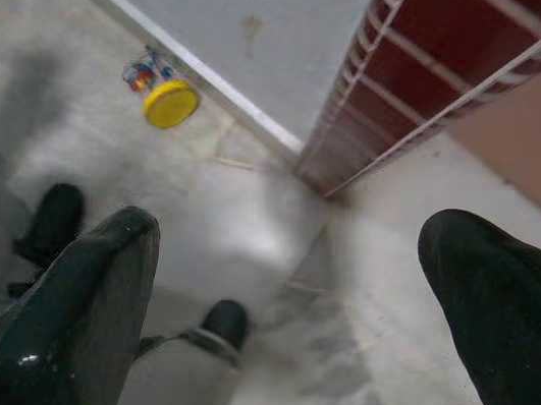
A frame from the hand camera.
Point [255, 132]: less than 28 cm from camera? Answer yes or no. no
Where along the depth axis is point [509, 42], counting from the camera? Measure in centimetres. 15.2 cm
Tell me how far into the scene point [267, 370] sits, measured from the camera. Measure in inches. 24.8 in
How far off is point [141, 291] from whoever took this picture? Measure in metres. 0.090 m
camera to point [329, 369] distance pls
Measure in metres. 0.633 m
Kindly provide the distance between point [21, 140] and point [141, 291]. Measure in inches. 26.7 in
